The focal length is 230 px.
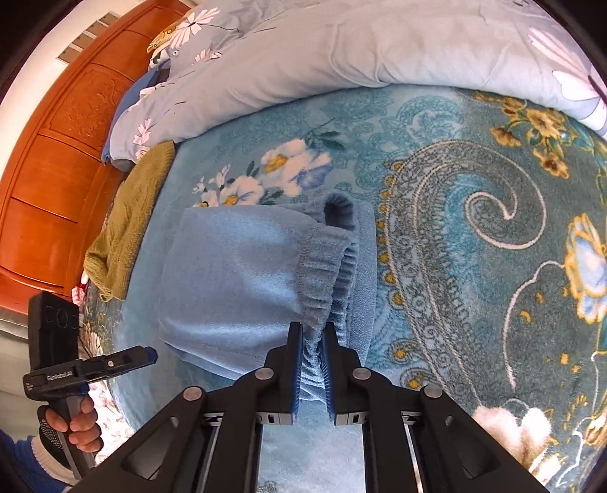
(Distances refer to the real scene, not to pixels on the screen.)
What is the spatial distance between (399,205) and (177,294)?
0.21m

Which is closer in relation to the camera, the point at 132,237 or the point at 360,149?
the point at 360,149

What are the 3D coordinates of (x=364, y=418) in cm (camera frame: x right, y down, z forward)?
(1.8, 4.9, 6.2)

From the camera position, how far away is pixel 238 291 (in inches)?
6.38

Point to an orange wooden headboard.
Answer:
(57, 151)

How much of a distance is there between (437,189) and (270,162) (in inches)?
7.45

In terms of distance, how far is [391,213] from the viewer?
0.17 meters

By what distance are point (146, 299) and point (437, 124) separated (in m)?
0.48

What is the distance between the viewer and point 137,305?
34.8cm

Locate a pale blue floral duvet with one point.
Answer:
(341, 49)

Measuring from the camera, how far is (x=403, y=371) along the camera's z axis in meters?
0.14

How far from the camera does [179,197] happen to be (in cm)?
35.5

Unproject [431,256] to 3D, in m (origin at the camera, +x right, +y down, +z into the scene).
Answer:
(0.090, -0.007, 0.153)

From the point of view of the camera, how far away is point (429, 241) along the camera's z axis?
0.16 m

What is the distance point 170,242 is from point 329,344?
0.34 m

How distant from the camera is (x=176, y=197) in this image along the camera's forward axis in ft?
1.18

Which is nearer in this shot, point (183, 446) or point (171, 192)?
point (183, 446)

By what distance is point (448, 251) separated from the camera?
14.7cm

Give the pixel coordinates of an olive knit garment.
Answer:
(128, 224)

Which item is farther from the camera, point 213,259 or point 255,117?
point 255,117

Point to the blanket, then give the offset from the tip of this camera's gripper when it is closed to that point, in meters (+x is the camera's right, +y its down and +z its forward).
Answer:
(474,227), offset (0.123, -0.065, 0.010)
